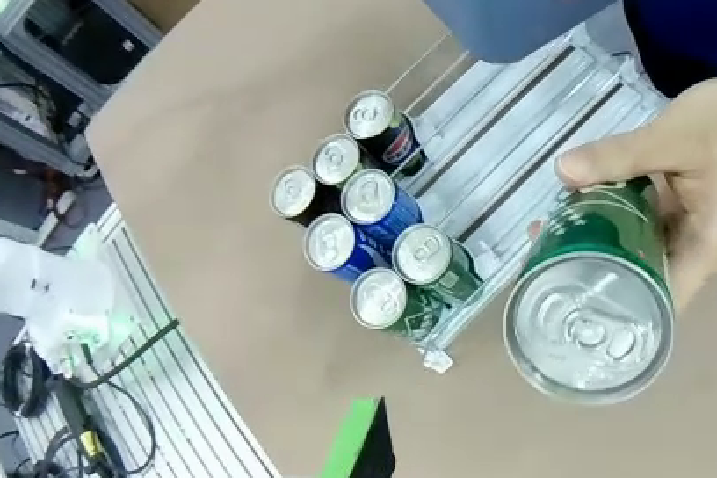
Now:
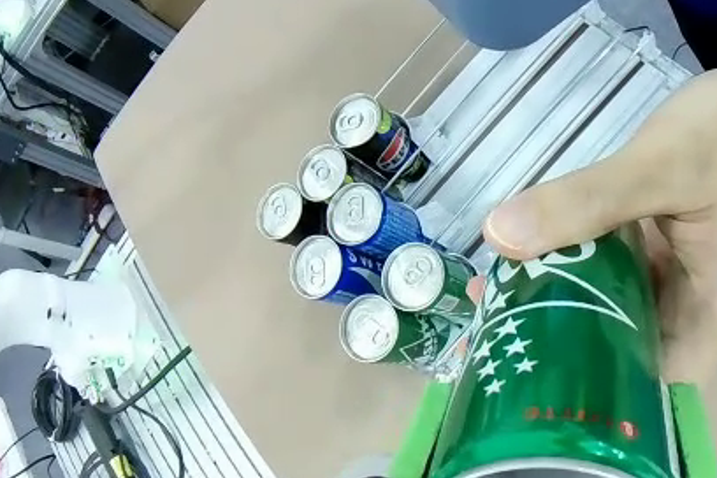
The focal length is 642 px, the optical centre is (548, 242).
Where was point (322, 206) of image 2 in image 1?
[332, 189]
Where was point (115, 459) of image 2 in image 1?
[85, 434]
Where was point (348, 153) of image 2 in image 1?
[360, 143]
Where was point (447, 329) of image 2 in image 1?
[439, 308]
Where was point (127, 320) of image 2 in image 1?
[106, 298]
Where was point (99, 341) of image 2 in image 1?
[77, 316]
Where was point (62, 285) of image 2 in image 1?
[44, 257]
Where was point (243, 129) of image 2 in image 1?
[243, 117]
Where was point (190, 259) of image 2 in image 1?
[183, 237]
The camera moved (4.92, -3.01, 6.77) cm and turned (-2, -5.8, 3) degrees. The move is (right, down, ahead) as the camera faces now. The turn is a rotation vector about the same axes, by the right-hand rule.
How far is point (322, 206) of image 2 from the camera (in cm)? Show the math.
Match in image 1: (332, 189)
Lens distortion: too large to triangulate
Depth by eye ~ 54.6 cm
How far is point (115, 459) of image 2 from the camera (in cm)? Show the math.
Match in image 1: (85, 434)
Lens distortion: too large to triangulate
Depth by eye ~ 79.1 cm
